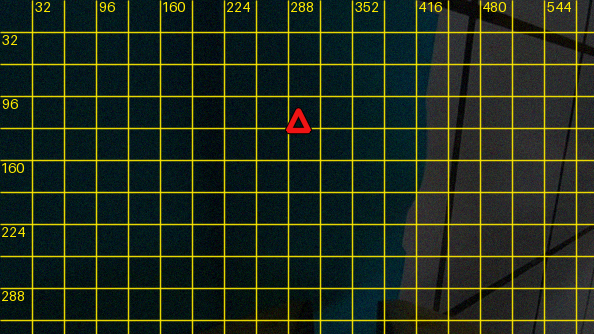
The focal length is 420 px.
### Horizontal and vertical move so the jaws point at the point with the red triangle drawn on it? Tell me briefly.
Jog 0.009 metres to the left and 0.044 metres up.

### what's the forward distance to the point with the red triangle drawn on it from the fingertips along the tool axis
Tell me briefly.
Roughly 0.008 metres.

